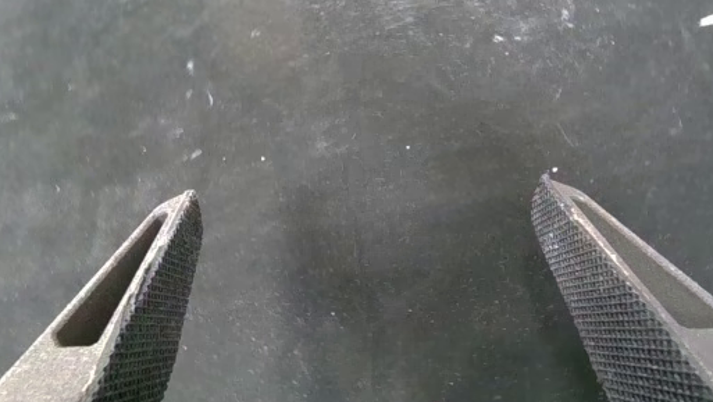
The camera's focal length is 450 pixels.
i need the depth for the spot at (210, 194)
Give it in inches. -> 8.7 inches
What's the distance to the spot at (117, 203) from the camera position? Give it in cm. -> 22.3 centimeters
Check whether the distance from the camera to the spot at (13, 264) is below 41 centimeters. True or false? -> True
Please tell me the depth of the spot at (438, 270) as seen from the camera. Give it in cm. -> 19.5 centimeters
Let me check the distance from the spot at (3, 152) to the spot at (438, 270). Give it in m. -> 0.248 meters
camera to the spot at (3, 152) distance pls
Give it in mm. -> 244 millimeters
